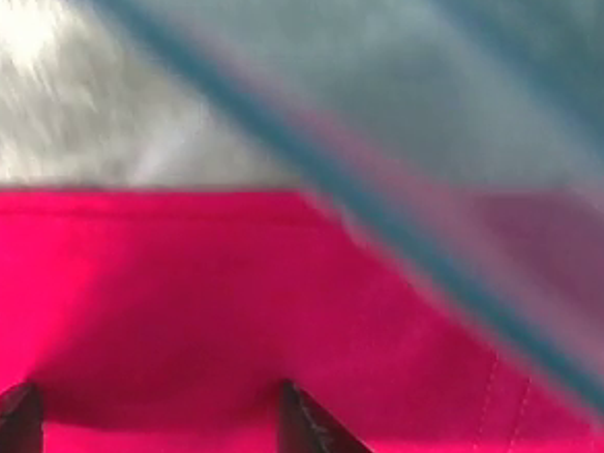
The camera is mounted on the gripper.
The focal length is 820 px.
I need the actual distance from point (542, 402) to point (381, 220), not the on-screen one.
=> 4.6 cm
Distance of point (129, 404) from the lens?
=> 14.4 cm
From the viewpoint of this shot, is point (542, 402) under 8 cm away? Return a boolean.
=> false
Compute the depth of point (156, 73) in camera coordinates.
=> 12.7 cm
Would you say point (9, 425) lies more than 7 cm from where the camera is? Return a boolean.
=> true
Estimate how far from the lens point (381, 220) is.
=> 13.7 cm
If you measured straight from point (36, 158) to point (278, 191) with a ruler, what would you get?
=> 4.0 cm
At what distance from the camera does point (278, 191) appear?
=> 13.5 cm
